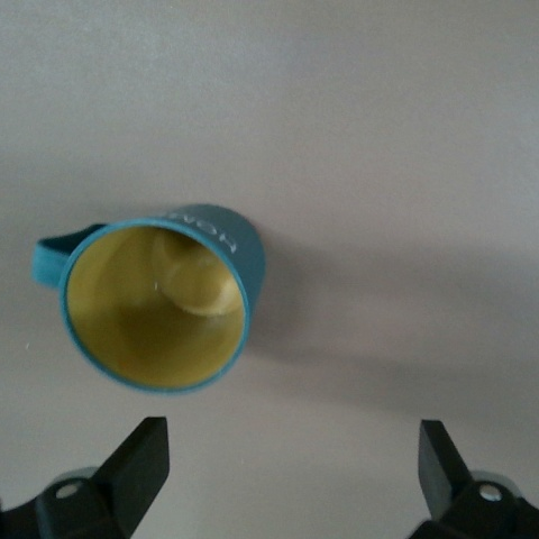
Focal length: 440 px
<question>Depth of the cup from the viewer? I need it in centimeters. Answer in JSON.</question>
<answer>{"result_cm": 27.8}</answer>
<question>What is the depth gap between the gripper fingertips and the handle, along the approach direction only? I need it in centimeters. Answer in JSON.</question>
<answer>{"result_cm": 4.4}</answer>
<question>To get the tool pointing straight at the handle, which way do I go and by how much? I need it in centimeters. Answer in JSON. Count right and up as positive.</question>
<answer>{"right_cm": -11.6, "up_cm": 6.4}</answer>
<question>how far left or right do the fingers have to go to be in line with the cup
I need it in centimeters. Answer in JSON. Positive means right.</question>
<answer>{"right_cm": -9.5}</answer>
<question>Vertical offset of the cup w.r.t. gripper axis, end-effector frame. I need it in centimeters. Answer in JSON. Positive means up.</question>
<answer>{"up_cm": 3.3}</answer>
